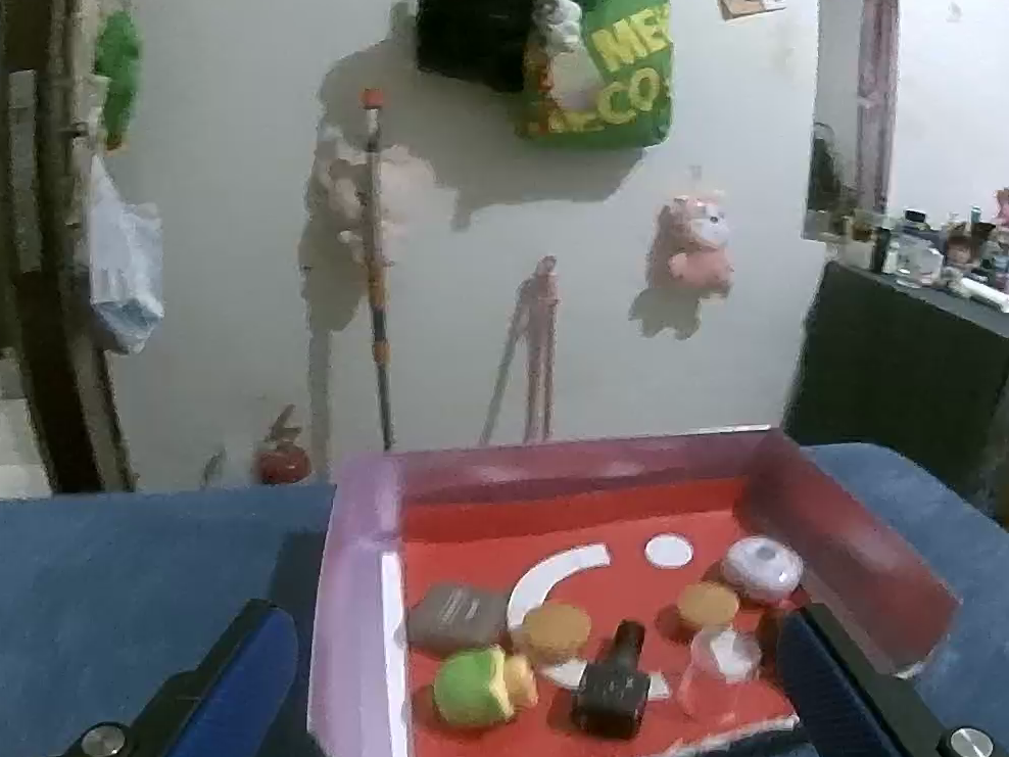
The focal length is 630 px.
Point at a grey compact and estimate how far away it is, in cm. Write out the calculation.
Location: (458, 612)
Edge pixels: (407, 617), (506, 622)
Span in pixels = sqrt((506 - 407)^2 + (622 - 617)^2) = 99 px
Physical span: about 5.5 cm
Distance from the camera = focal length * physical span / span in pixels = 630 * 5.5 / 99 = 35.0 cm
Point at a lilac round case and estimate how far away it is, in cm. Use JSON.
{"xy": [761, 566], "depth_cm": 37.0}
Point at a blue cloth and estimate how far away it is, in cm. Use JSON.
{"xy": [29, 600], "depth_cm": 32.0}
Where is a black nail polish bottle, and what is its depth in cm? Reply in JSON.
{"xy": [613, 687], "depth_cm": 28.8}
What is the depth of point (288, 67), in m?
1.098
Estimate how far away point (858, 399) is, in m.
1.444
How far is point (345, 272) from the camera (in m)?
1.321
